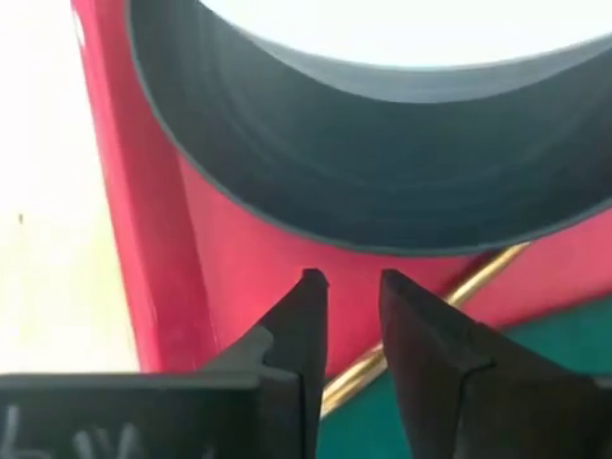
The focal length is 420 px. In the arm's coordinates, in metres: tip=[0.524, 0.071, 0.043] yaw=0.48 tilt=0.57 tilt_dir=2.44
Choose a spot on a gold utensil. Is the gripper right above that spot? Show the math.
Gold utensil: at (365, 371)
Going straight down, the gripper lands at: (372, 299)
Error right in the picture ≈ -0.003 m
Error up in the picture ≈ -0.025 m
Picture right, in the arm's axes = (cos(yaw), sin(yaw)) = (cos(0.48), sin(0.48)) = (0.887, 0.462)
Picture up, in the arm's axes = (-sin(yaw), cos(yaw)) = (-0.462, 0.887)
Move = error right · picture right + error up · picture up = -0.003 · (0.887, 0.462) + (-0.025) · (-0.462, 0.887) = (0.009, -0.024) m
New position = tip + move = (0.524, 0.071) + (0.009, -0.024) = (0.533, 0.047) m
Length of the move = √(0.009² + (-0.024)²) = 0.026 m
Lined up (within 0.02 m)? 0.026 ≥ 0.02, so no
